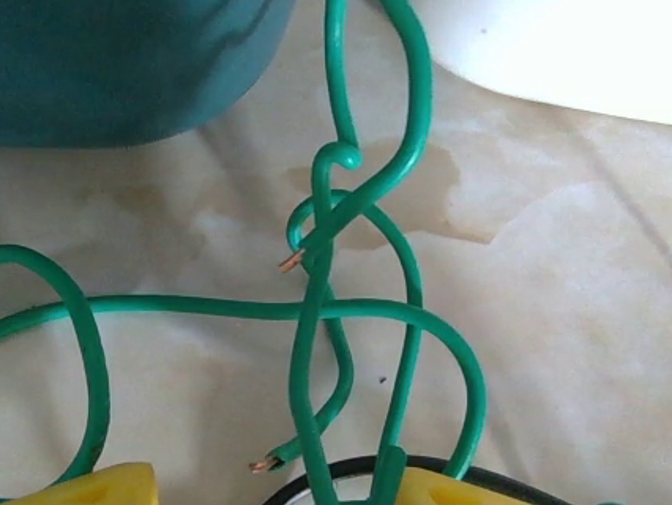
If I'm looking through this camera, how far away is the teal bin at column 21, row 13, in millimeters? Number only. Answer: 77
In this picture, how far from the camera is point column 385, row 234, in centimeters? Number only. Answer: 13.2
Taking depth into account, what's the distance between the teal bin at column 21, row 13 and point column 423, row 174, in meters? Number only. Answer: 0.089
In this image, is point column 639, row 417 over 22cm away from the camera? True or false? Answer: false
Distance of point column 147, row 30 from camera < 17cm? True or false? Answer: true
